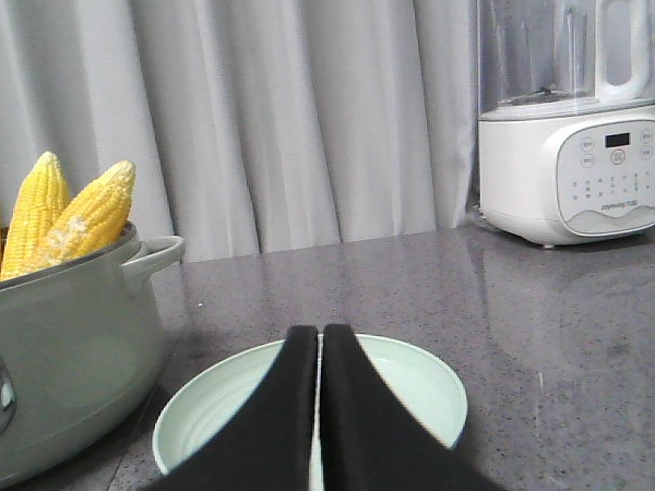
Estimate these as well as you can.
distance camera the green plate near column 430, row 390 366 mm.
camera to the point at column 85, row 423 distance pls 346 mm.
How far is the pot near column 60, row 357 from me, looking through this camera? 332 mm.
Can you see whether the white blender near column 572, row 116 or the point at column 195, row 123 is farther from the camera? The point at column 195, row 123.
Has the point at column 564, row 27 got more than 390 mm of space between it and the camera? Yep.
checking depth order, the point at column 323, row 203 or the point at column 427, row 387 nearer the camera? The point at column 427, row 387.
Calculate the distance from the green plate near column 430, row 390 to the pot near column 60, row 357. 236 mm.
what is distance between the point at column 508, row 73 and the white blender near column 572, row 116 142 mm.
